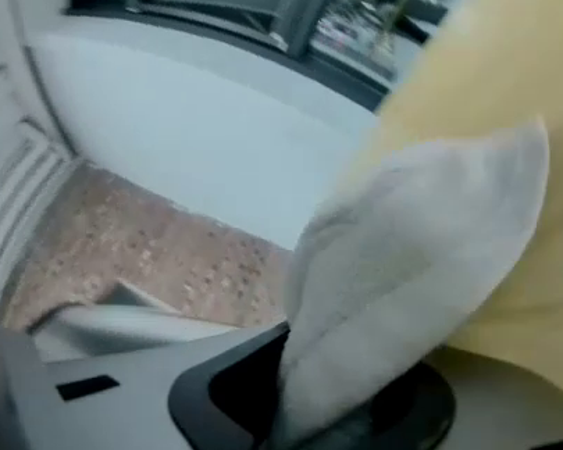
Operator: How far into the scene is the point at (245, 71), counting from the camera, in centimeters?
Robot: 60.9 centimeters
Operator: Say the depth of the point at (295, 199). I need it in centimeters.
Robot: 100.6 centimeters
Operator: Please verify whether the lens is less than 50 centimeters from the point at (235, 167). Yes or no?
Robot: no
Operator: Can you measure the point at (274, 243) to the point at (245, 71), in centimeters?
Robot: 114.2 centimeters
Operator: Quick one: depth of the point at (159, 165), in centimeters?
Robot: 122.4 centimeters
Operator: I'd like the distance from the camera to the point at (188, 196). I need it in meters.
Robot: 1.406 meters
